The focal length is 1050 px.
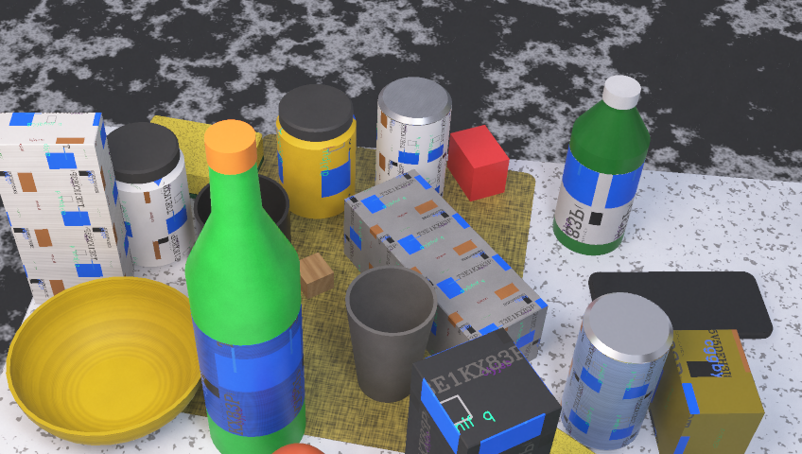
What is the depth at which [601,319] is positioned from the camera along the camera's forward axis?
0.769 m

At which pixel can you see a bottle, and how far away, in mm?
(602, 171), 905 mm

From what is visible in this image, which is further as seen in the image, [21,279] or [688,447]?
[21,279]

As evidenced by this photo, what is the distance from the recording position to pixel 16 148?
0.784 meters

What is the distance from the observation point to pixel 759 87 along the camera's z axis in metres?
2.614

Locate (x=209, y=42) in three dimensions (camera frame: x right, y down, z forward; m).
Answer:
(-0.481, -0.464, 2.647)

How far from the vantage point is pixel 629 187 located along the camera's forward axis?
0.925m

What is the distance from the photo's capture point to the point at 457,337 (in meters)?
0.832

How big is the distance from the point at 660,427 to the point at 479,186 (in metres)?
0.298

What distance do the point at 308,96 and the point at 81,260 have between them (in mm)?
244

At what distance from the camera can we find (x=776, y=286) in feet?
3.160

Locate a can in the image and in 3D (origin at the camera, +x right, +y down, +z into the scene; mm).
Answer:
[615, 370], at (154, 103, 756)

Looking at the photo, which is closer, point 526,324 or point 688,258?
point 526,324

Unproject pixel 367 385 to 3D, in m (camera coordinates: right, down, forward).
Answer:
(-0.027, 0.127, 0.844)

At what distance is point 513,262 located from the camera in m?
0.968

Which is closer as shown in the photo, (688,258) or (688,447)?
(688,447)

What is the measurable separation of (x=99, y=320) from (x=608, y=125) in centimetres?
45.5

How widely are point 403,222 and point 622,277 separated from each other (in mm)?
211

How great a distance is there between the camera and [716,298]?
0.939m
